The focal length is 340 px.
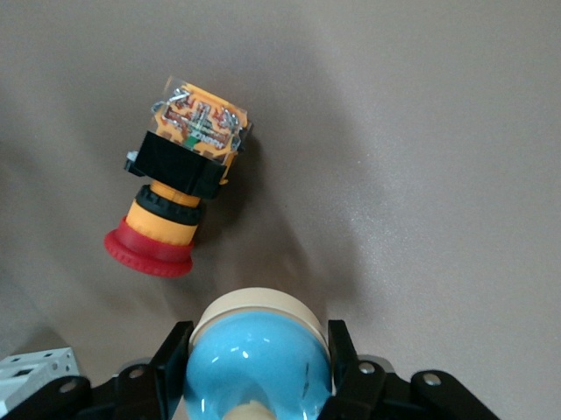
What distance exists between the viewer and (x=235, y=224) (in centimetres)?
16.5

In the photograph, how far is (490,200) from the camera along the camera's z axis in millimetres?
160

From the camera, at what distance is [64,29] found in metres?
0.15

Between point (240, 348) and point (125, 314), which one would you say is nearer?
point (240, 348)

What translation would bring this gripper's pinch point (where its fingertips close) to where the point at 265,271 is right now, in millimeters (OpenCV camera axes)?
(2, -30, 5)

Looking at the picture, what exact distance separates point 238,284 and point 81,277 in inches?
3.18

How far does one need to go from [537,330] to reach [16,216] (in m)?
0.27

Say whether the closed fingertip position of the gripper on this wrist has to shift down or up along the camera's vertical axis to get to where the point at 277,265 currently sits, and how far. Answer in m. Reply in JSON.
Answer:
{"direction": "up", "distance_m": 0.033}

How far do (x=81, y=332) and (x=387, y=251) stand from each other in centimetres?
16.3

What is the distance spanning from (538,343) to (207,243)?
0.577 ft

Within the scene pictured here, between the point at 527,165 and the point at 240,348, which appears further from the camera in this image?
the point at 527,165

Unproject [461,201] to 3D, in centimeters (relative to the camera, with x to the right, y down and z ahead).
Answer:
(8.5, -0.5, 16.1)

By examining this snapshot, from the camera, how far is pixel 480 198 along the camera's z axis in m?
0.16

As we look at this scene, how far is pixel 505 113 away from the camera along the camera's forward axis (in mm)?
153

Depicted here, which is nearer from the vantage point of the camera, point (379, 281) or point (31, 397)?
point (31, 397)

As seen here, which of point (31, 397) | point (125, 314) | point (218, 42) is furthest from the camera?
point (125, 314)

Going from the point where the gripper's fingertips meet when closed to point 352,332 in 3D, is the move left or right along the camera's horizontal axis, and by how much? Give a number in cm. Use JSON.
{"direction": "right", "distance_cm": 4.7}

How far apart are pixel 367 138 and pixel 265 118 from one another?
0.05 meters

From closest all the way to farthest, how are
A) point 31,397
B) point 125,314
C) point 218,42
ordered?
point 31,397
point 218,42
point 125,314

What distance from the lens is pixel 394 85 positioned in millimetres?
152

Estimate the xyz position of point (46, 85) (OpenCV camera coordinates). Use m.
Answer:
(-0.109, -0.058, 0.155)

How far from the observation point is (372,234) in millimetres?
164

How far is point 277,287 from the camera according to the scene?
170mm

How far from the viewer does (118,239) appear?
13.7 centimetres

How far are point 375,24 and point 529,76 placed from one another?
73 millimetres

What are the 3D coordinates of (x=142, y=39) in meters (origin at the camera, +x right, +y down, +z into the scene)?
(-0.063, -0.077, 0.151)

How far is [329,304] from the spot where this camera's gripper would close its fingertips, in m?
0.04
